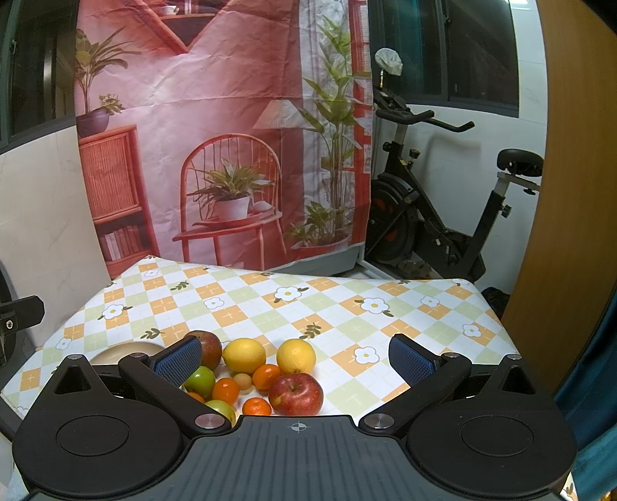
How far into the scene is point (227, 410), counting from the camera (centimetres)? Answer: 31.3
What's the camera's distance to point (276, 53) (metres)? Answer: 0.887
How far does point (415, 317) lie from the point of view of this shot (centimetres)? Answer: 51.9
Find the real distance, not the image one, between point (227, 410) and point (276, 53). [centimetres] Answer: 116.0
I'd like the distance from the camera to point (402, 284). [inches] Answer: 24.9
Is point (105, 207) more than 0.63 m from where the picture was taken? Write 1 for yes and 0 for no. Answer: 1
